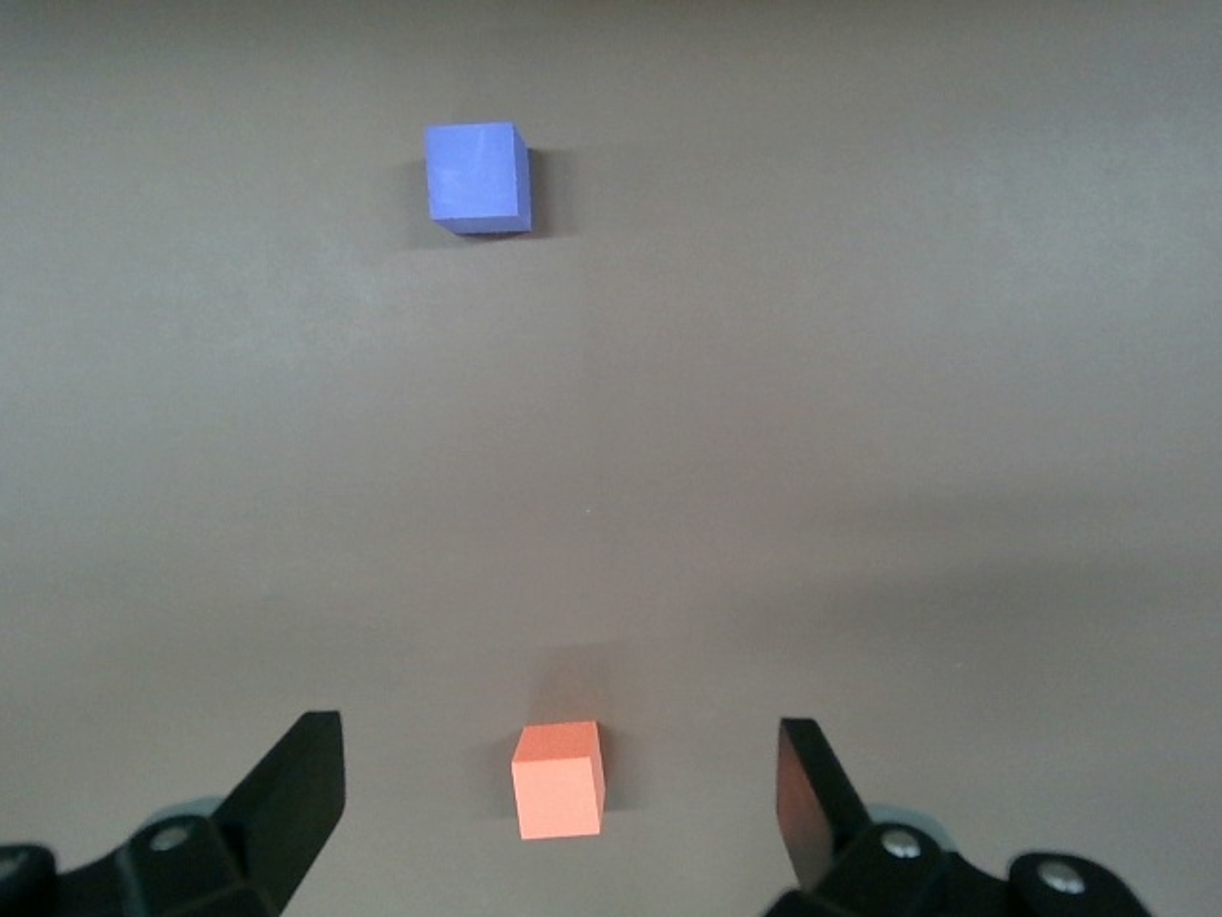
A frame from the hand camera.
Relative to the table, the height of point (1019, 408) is 0 inches.
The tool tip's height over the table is 16 inches.
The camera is 22 inches above the table.
